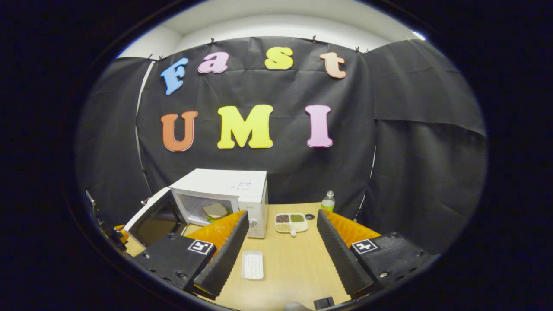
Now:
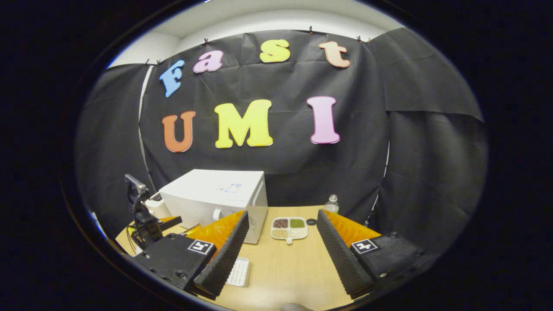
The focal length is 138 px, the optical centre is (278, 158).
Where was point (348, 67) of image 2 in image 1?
[344, 78]
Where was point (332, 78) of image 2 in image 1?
[328, 88]
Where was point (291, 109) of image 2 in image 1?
[291, 115]
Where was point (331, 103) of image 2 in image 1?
[326, 111]
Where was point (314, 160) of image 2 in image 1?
[309, 161]
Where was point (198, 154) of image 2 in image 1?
[198, 154]
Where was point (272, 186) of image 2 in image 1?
[272, 185]
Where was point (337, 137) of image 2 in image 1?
[330, 141]
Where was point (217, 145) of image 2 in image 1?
[218, 145]
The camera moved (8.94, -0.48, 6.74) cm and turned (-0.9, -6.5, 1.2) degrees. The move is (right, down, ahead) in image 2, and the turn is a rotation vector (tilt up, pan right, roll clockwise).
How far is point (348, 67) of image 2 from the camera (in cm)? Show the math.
Match in image 1: (344, 78)
Lens distortion: too large to triangulate
Depth ≈ 61.6 cm
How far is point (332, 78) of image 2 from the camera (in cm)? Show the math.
Match in image 1: (328, 88)
Lens distortion: too large to triangulate
Depth ≈ 65.9 cm
